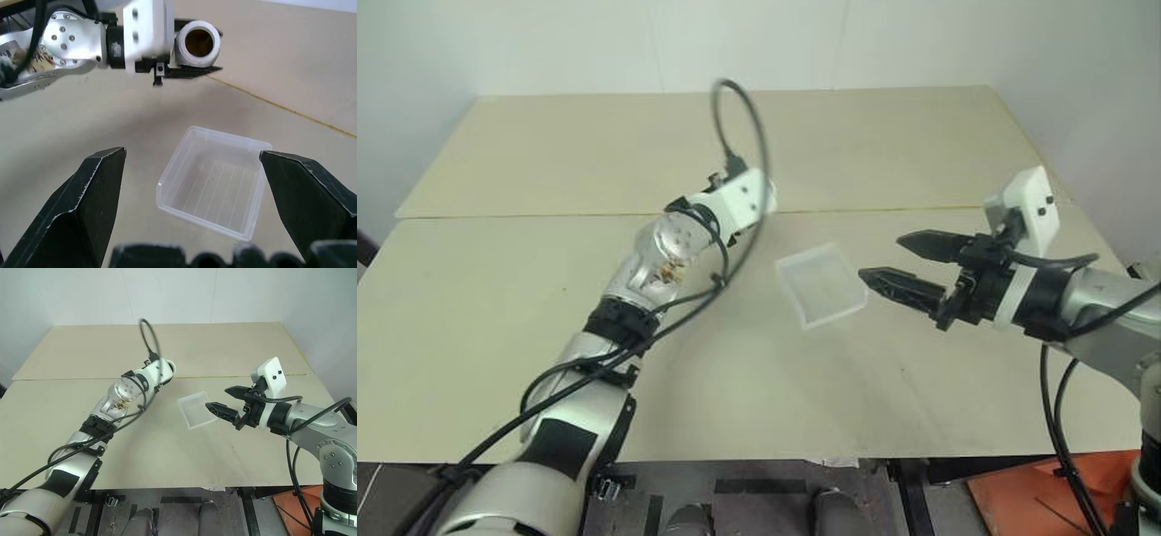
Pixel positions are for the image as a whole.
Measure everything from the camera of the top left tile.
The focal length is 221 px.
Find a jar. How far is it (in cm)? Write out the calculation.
Position in the image: (198, 40)
Endpoints: (175, 44), (220, 44)
Size in the image = 220 - 175 = 45 px
Actual size ≈ 4.5 cm
Depth = focal length * actual size / size in the image = 221 * 4.5 / 45 = 22.1 cm
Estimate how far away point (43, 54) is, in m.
0.219
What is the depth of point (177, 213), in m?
0.252
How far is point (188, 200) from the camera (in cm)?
26.4
